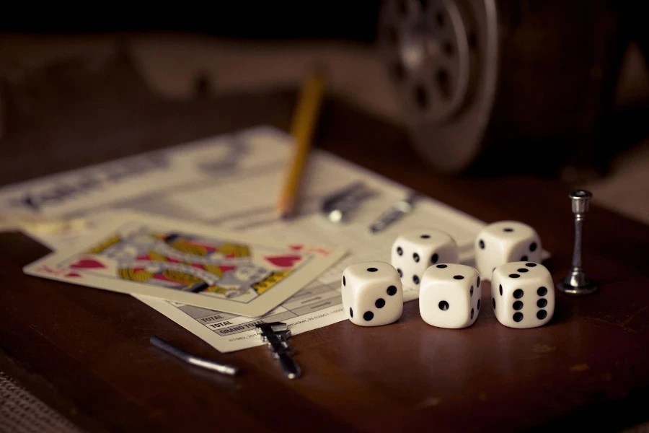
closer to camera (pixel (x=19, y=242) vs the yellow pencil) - Pixel (x=19, y=242)
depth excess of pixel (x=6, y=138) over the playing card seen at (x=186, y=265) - 0.10 m
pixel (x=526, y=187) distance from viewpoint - 0.41 m
